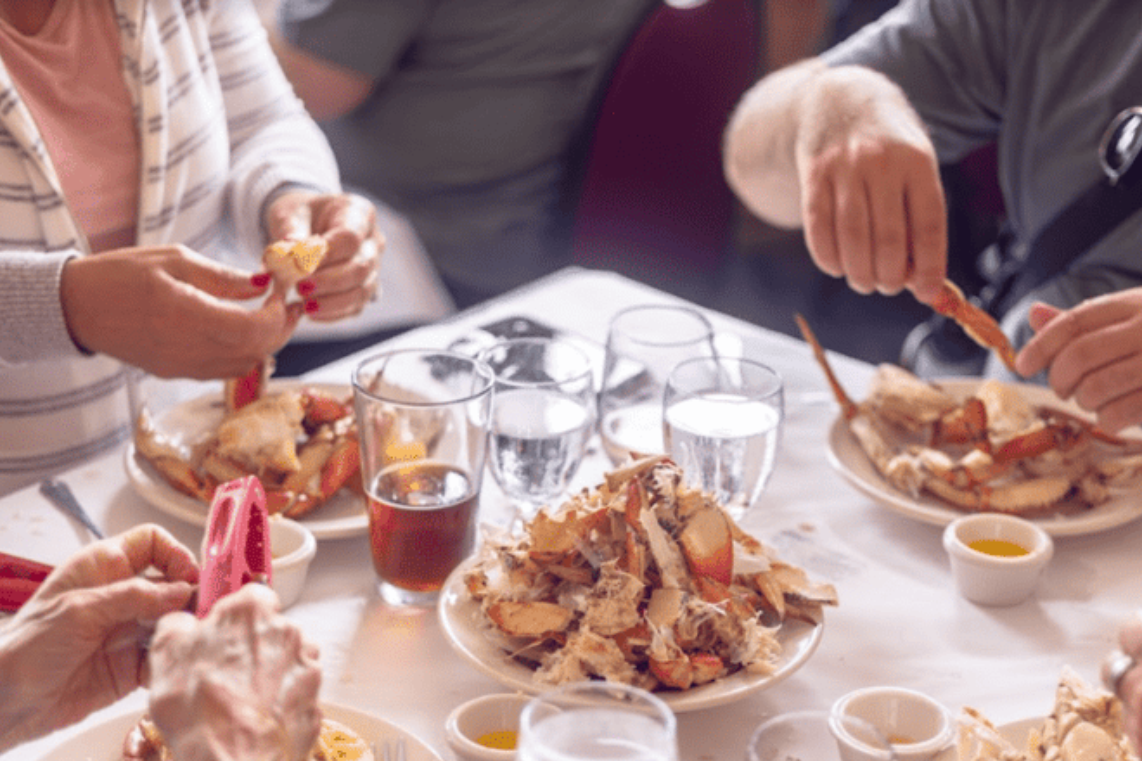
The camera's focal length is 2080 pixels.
So how far away from us is the glass of beer at (x=421, y=464) in this picture, in feet?
=> 4
Can you estimate how far pixel (x=732, y=386) is from pixel (x=481, y=640), in feet?
=> 1
Where along the depth axis is pixel (x=639, y=360), counting from the camera, in feet?
=> 5
Camera-to-pixel (x=481, y=640) range, in feet?
=> 4
Find the depth of pixel (x=691, y=545). Give it in feet.
=> 4
What distance separates pixel (x=691, y=545) from pixel (x=639, y=360), in feet?
=> 1
